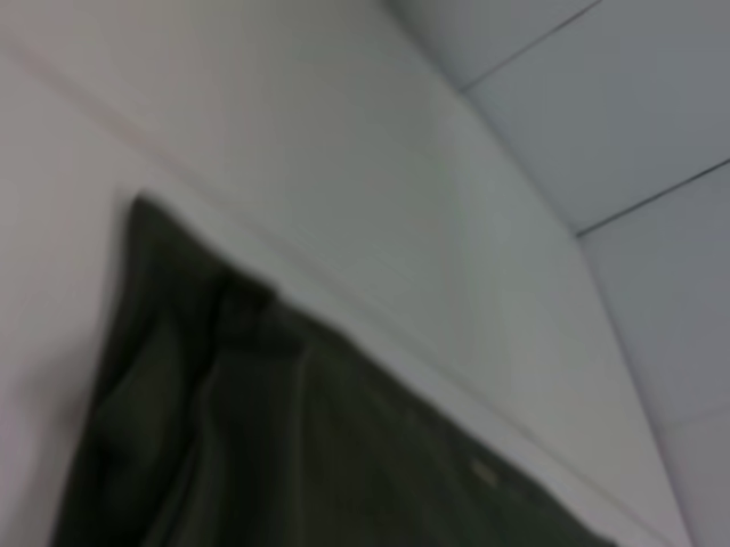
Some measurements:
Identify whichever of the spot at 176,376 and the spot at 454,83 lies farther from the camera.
The spot at 454,83 is deeper.
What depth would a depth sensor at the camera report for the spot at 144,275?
10.9 inches, roughly.
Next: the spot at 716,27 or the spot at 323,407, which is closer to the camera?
The spot at 323,407 is the nearer one.
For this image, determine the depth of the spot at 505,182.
Depth: 37.0 inches.
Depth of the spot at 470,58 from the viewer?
I'd estimate 36.8 inches.
